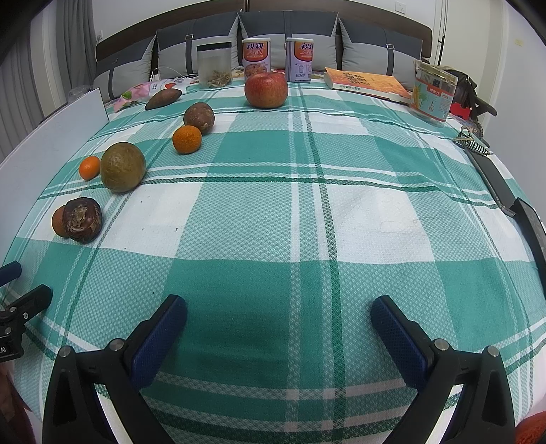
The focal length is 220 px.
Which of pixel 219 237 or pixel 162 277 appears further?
pixel 219 237

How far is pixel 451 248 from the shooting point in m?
0.127

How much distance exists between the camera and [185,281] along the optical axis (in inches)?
4.63

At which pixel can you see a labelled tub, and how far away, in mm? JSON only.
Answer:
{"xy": [432, 93], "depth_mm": 283}

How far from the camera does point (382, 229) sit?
14.1cm

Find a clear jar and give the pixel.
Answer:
(214, 64)

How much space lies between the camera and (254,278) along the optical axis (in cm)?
11.8

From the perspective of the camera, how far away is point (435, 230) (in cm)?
13.9

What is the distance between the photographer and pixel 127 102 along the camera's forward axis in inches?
16.63

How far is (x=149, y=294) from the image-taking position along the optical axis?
0.362ft

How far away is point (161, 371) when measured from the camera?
80 millimetres

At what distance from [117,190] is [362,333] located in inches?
8.85

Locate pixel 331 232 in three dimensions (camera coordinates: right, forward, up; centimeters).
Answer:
(3.8, 14.0, -0.6)

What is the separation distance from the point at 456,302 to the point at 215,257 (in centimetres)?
16.2

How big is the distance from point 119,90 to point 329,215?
1.639m

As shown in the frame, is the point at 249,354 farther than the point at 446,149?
No

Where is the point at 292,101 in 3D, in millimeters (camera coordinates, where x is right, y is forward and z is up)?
(31, 330, 206)

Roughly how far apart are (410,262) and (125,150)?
0.247 m
